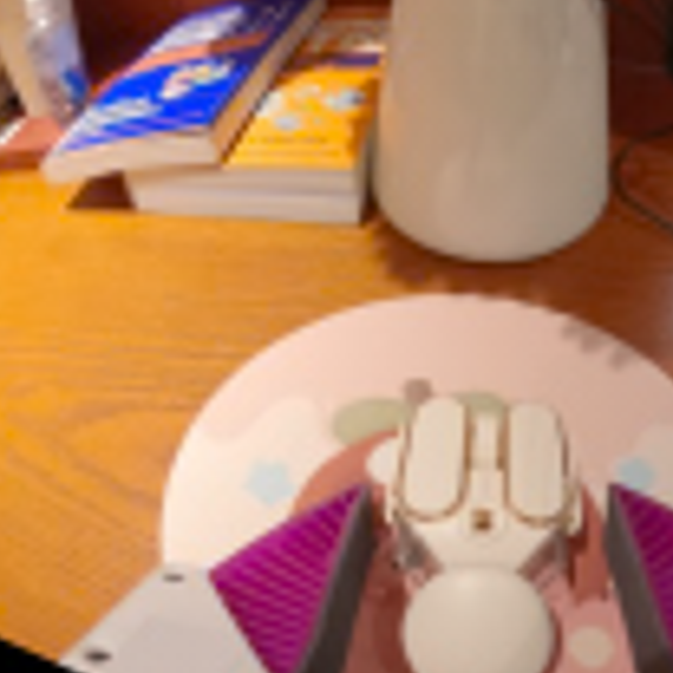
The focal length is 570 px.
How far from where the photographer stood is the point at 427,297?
26.4 cm

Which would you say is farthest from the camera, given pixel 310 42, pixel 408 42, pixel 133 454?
pixel 310 42

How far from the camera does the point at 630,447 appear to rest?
0.20 metres

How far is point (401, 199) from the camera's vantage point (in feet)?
0.89

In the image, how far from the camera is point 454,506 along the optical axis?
170 mm

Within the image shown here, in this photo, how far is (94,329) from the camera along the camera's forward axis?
29.4 centimetres

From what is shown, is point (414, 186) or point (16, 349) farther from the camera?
point (16, 349)

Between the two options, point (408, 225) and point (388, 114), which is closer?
point (388, 114)

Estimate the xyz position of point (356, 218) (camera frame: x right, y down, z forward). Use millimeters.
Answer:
(9, -63, 304)

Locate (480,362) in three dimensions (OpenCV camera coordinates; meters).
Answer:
(0.060, 0.012, 0.238)

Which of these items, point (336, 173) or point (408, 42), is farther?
point (336, 173)

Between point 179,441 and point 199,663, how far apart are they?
167mm

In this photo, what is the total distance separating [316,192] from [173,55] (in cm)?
18.8

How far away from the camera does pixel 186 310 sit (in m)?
0.29

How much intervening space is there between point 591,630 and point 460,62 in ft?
0.73

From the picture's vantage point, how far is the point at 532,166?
0.768ft

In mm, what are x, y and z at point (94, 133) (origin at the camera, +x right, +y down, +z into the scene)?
(-161, -120, 325)

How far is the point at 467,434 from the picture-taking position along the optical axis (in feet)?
0.62

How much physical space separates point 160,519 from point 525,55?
0.24 m

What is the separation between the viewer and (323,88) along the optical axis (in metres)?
0.33

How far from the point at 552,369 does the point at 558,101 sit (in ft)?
0.38

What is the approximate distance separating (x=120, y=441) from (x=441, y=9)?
0.23 m

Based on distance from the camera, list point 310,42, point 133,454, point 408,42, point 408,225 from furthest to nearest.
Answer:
point 310,42 > point 408,225 > point 133,454 > point 408,42
